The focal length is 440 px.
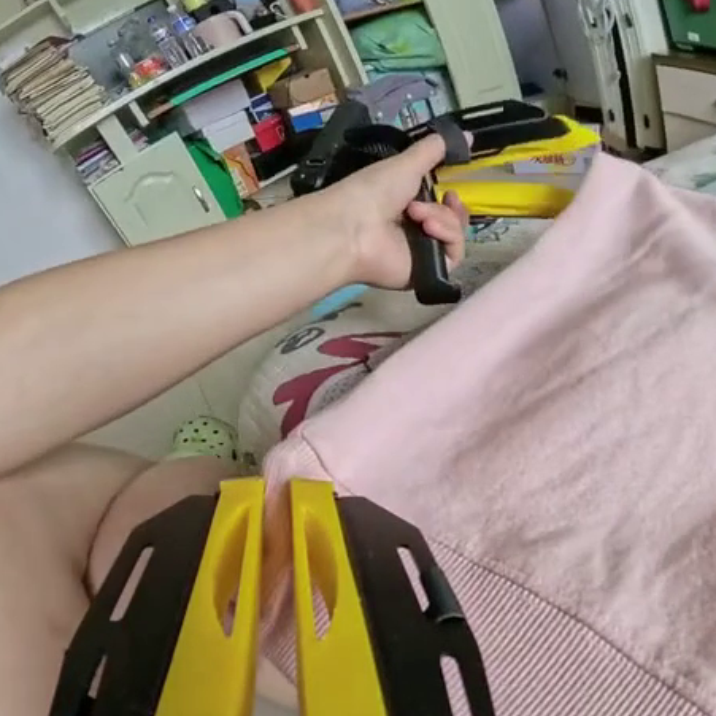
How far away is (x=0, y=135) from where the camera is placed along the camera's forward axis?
1.44 meters

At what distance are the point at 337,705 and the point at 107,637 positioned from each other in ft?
0.14

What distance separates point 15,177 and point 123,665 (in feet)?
7.25

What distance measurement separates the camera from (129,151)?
140.8cm

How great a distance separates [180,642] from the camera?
0.06 m

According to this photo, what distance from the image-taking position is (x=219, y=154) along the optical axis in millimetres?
1702

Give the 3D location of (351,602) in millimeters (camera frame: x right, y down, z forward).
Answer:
(0, 44, 73)

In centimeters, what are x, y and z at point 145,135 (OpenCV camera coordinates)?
(-72.7, -86.9, 147.8)

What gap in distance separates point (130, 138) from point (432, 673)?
1814 mm

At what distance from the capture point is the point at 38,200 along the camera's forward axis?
1.61 meters

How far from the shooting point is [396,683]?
0.189 ft

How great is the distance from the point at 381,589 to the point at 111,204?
168.9cm

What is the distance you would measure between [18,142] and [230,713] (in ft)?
7.35

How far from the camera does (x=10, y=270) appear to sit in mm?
1622

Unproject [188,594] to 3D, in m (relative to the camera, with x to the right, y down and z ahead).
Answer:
(-0.031, 0.043, 0.069)

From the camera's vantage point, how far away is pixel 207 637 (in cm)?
6.1

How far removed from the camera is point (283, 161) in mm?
1967

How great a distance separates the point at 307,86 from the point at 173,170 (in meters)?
0.61
